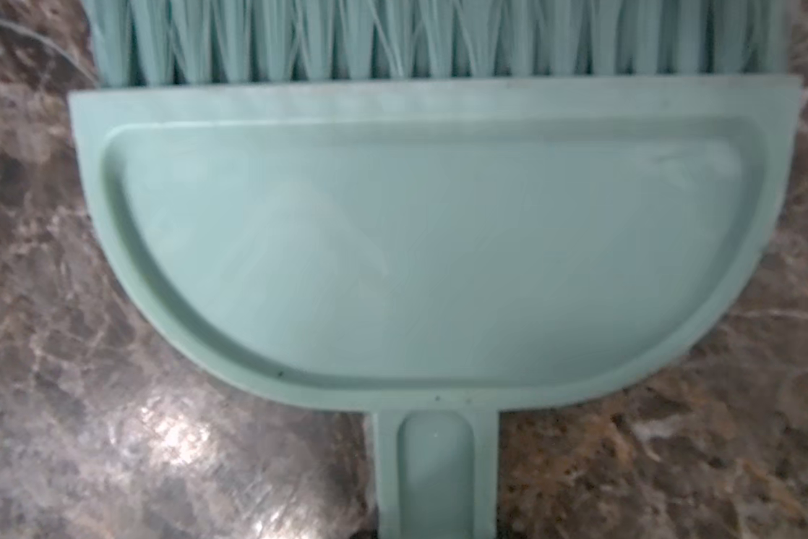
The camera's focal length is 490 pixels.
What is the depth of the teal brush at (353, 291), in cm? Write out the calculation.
Real size ≈ 11.0 cm
Edges: (128, 291), (738, 291)
Size in the image = 738 − 128 = 610 px
Distance from the camera = focal length × real size ÷ size in the image = 490 × 11.0 ÷ 610 = 8.8 cm
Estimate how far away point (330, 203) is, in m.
0.084
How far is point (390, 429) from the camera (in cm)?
9.0
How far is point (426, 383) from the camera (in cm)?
8.7
